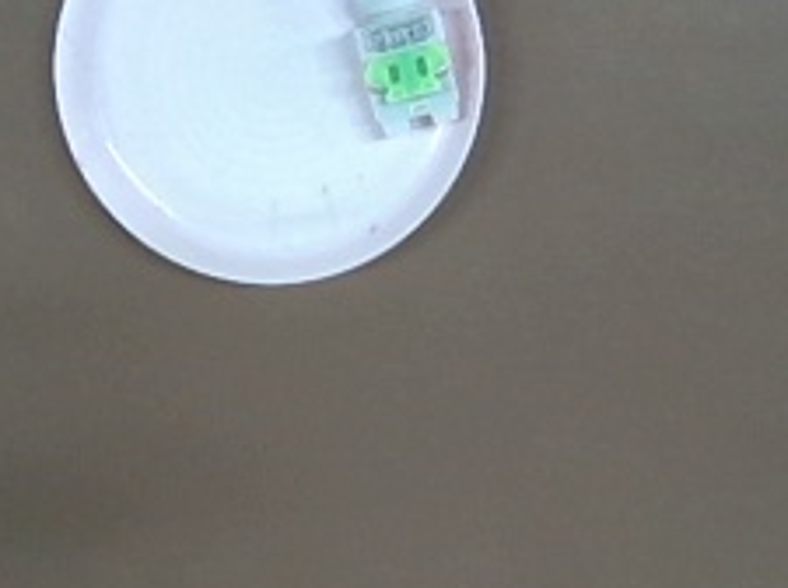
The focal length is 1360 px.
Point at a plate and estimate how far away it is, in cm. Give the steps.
Pixel: (218, 131)
Endpoints: (54, 68), (485, 68)
Size in pixels = 485 − 54 = 431 px
True size ≈ 18.5 cm
Depth = focal length × true size / size in pixels = 1360 × 18.5 / 431 = 58.4 cm
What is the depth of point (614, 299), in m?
0.609
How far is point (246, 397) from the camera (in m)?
0.621
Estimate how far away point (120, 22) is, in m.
0.591
